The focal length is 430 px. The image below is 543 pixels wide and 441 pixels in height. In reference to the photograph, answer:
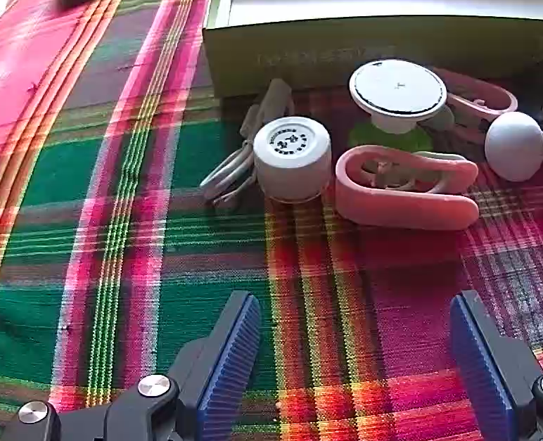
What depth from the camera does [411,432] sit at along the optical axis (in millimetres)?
102

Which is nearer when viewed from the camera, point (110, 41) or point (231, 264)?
point (231, 264)

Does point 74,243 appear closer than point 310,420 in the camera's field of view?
No

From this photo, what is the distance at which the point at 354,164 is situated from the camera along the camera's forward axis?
0.462 feet

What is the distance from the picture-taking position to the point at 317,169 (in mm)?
143

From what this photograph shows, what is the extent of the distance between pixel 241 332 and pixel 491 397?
61 millimetres

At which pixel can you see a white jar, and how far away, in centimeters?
[293, 160], 14.1 centimeters

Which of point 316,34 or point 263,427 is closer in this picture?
point 263,427

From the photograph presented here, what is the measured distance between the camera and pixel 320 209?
150mm

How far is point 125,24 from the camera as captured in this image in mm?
256

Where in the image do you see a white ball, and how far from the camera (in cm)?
(517, 145), 13.3 cm

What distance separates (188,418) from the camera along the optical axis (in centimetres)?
7.6

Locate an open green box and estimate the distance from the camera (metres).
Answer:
[425, 50], 0.170 metres

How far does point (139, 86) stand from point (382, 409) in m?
0.185

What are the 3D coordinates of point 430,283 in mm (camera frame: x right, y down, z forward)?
(49, 20, 128)

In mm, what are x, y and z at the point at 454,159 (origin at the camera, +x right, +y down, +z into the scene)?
(61, -20, 136)

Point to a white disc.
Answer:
[397,89]

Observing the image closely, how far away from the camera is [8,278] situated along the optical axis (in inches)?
5.88

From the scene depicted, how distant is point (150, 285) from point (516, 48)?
0.183 meters

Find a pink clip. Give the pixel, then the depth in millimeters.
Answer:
(404, 188), 134 millimeters

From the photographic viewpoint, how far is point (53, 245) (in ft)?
0.514
